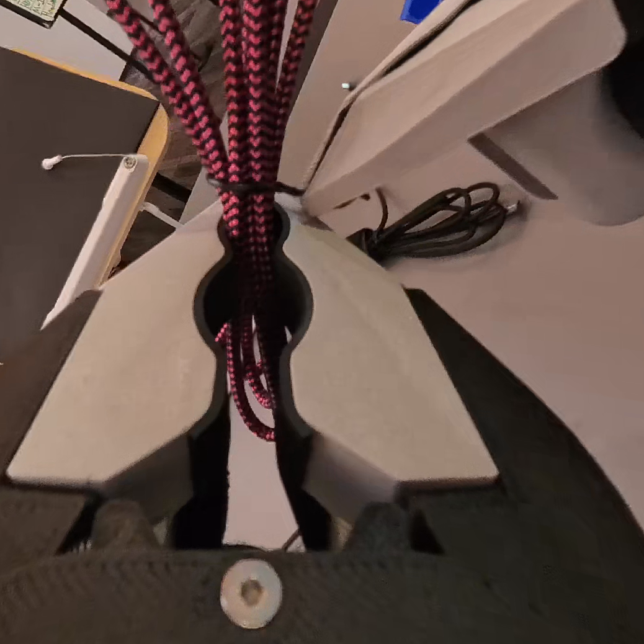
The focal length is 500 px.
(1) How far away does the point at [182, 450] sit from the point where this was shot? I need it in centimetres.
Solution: Around 6.9 cm.
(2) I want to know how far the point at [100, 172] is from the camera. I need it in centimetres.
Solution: 42.1 cm.
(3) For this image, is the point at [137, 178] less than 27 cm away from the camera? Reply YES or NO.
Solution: NO
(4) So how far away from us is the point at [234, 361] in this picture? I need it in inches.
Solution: Roughly 5.6 in from the viewpoint.
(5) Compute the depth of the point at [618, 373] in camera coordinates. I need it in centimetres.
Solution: 28.5 cm.
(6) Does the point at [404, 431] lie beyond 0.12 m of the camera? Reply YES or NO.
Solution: NO
